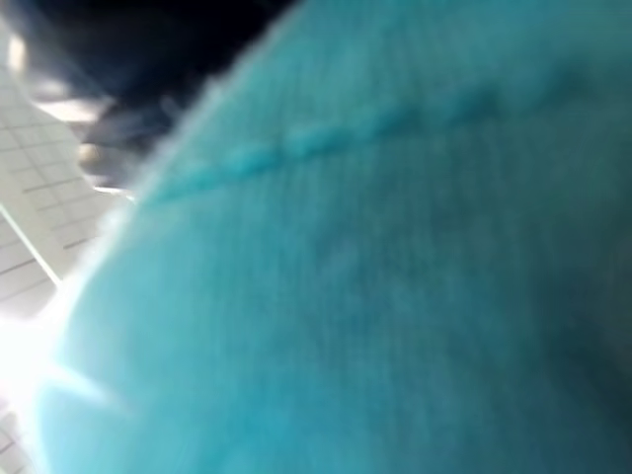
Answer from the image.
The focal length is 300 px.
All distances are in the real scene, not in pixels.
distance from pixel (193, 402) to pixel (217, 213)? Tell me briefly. Straight line: 3.6 cm.
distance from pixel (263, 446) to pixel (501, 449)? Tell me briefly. Straight line: 3.8 cm.
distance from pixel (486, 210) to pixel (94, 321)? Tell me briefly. Straight line: 7.8 cm.
